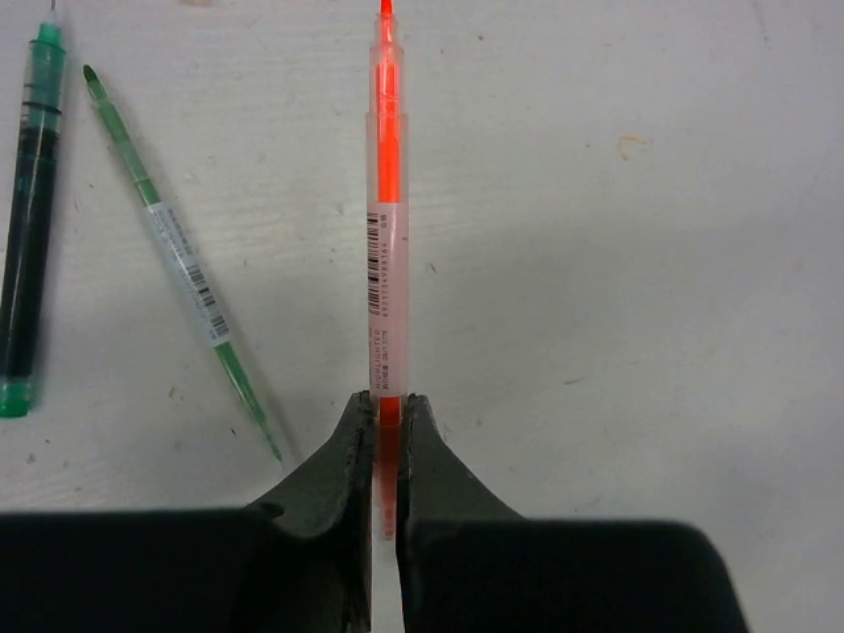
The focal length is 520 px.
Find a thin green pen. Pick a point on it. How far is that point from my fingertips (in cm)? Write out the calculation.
Where the fingertips would meet: at (401, 405), depth ≈ 14.8 cm
Thin green pen: at (180, 257), depth ≈ 16.7 cm
Ahead = object depth - fingertip depth = 16.7 - 14.8 = 1.9 cm
Right of the fingertips ≈ -7.4 cm
Down from the fingertips ≈ -4.5 cm
Straight-line distance = sqrt(ahead^2 + right^2 + down^2) = sqrt(1.9^2 + (-7.4)^2 + (-4.5)^2) = 8.9 cm
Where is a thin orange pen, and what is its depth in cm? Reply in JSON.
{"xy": [388, 224], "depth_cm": 11.3}
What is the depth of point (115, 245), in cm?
16.1
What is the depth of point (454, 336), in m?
0.20
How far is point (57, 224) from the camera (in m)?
0.16
